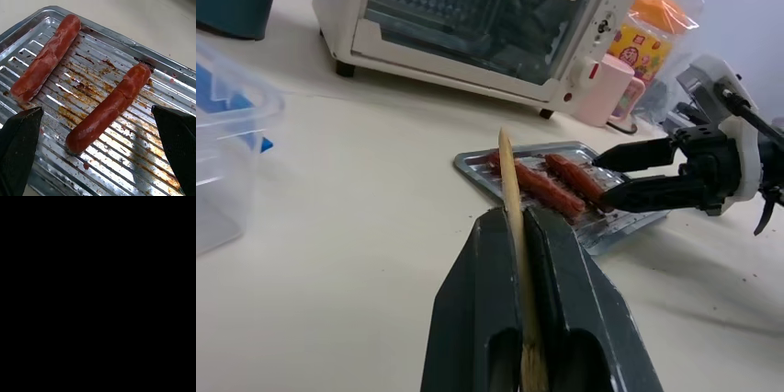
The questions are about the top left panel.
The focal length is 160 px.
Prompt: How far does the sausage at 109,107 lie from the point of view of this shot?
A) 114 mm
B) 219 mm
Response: A

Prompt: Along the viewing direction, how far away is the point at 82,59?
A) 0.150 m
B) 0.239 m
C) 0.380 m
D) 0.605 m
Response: A

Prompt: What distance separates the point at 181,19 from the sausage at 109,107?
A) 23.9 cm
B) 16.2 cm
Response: B

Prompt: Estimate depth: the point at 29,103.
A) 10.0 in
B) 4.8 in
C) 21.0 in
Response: B

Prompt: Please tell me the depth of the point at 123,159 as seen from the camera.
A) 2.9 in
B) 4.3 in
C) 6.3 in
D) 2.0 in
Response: B

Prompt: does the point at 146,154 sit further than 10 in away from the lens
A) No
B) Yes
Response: A

